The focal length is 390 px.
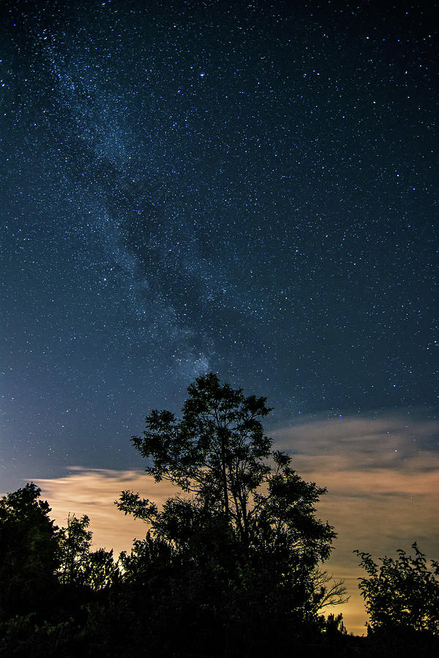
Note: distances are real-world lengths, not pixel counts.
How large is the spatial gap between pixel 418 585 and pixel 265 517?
10.1m

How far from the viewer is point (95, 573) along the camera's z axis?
17.5m

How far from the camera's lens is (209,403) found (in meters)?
22.5

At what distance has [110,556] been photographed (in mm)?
17969

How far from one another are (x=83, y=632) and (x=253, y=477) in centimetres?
1027

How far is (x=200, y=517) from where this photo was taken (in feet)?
63.0

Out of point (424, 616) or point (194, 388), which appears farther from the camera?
point (194, 388)

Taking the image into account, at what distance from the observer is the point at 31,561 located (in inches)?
1401

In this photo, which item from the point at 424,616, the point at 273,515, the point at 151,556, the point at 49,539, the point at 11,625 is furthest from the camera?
the point at 49,539

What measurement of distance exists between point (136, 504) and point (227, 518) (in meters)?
5.40

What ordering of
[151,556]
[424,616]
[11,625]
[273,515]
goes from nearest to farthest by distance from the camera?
[424,616] < [11,625] < [151,556] < [273,515]

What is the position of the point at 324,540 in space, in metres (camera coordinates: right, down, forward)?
(5.37, 10.83, 19.83)

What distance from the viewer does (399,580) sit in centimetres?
1003

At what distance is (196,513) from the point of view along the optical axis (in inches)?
778

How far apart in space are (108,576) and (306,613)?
930 centimetres

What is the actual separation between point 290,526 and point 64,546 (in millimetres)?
31046

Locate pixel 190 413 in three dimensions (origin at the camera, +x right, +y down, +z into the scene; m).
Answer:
(-1.66, 4.85, 22.23)

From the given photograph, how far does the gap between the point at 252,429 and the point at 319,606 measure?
997 cm

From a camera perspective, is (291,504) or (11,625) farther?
(291,504)

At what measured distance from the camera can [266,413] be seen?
73.8 feet

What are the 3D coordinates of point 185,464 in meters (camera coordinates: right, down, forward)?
(-1.87, 7.45, 21.27)

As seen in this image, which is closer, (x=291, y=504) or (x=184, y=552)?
(x=184, y=552)
